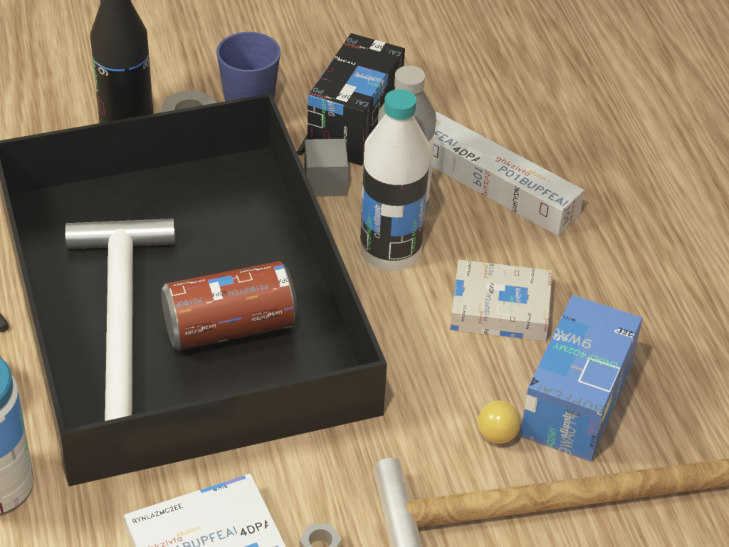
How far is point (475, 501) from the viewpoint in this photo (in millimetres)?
1438

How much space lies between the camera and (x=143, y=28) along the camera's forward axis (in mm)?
1697

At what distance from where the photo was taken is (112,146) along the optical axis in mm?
1721

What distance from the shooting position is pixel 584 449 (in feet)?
4.906

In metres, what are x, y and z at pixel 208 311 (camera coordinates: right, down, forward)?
(-0.149, 0.036, 1.539)

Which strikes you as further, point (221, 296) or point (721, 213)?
point (721, 213)

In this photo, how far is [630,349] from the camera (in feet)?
4.978

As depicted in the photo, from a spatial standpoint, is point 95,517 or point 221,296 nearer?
point 95,517

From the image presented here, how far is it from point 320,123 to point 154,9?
1.085ft

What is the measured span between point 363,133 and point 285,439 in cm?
39.2

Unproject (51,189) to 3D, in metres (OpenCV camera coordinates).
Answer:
(-0.335, -0.090, 1.732)

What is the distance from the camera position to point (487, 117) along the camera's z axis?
184.3 centimetres

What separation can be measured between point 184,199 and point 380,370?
361 mm

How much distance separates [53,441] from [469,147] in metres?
0.555

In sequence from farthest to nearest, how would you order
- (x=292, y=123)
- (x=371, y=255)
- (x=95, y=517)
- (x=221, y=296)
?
(x=292, y=123) → (x=371, y=255) → (x=221, y=296) → (x=95, y=517)

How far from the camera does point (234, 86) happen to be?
175.8 cm

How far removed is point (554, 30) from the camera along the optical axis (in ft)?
6.436
